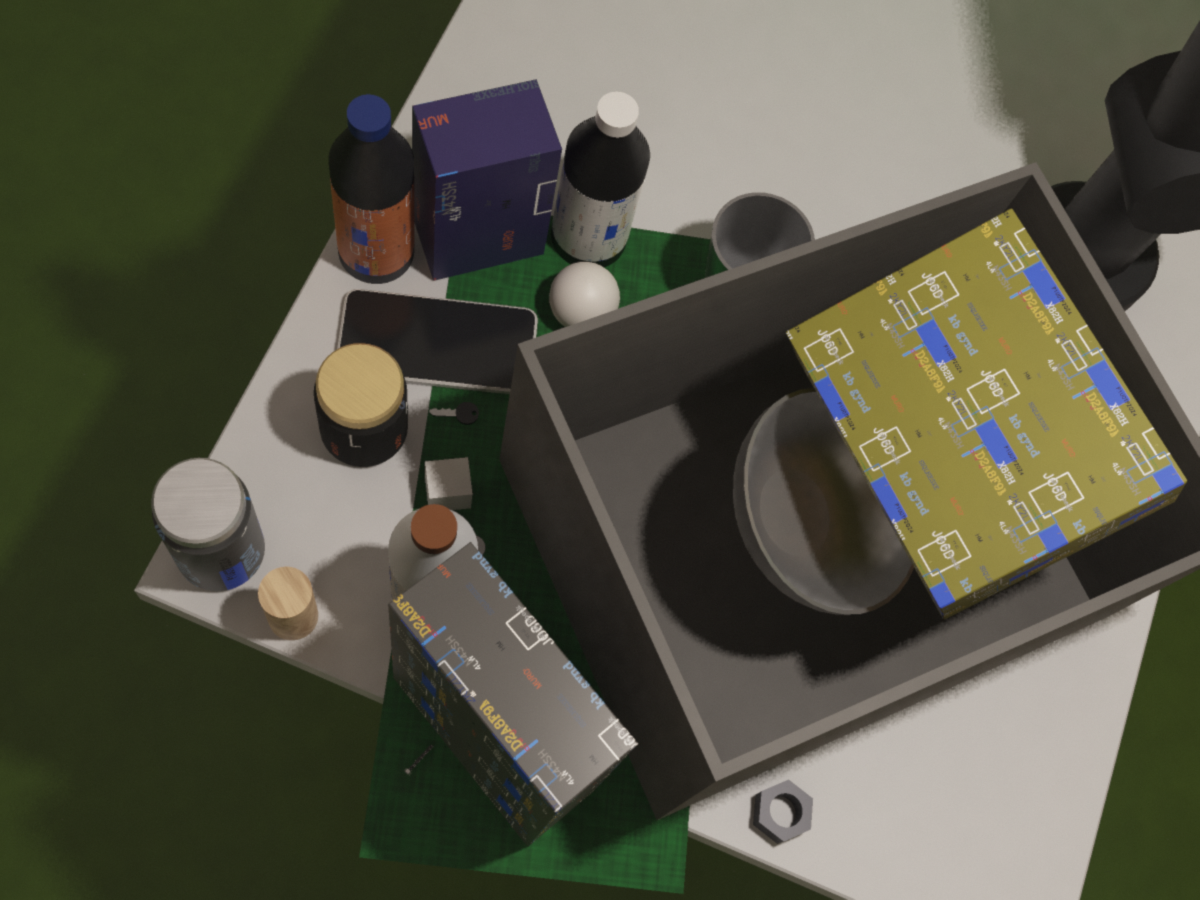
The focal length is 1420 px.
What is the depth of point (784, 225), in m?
1.13
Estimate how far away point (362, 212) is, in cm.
105.3
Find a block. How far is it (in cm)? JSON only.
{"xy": [449, 483], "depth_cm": 107.3}
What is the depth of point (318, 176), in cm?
191.5
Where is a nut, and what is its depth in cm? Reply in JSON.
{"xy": [798, 803], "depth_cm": 104.1}
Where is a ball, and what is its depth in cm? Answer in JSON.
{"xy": [583, 293], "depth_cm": 111.9}
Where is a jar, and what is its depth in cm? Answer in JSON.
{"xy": [361, 405], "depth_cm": 102.3}
